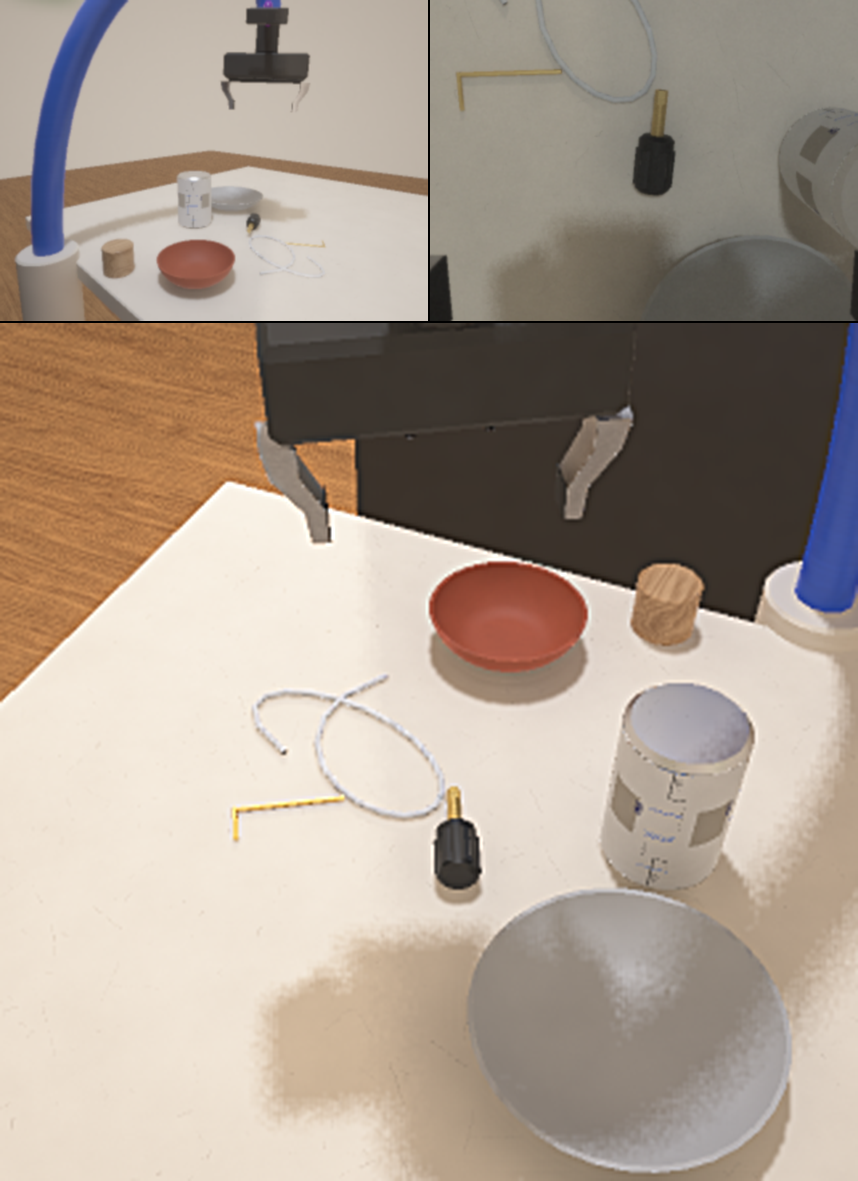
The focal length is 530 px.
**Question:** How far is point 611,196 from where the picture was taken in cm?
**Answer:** 39.4

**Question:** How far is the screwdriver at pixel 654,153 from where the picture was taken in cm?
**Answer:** 36.2

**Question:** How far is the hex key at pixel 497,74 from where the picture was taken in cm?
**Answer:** 37.1

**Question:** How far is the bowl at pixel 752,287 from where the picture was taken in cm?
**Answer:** 40.8

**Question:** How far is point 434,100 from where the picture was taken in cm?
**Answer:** 37.7

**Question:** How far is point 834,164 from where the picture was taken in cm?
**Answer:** 29.2

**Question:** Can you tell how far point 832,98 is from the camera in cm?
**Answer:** 38.4

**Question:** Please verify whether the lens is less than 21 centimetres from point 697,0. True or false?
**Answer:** false

